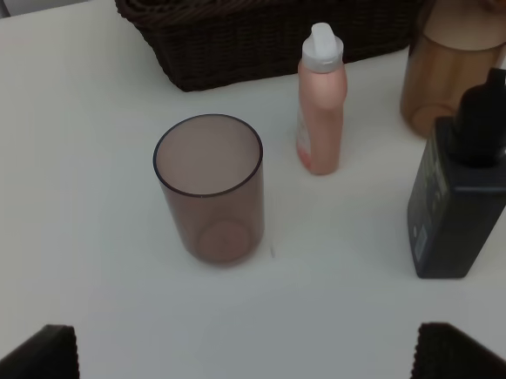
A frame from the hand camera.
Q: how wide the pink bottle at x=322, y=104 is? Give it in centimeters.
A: 3.3
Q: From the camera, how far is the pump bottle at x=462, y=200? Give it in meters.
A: 0.306
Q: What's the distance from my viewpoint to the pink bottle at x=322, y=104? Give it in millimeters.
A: 384
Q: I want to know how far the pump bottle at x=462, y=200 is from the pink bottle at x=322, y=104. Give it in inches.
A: 4.9
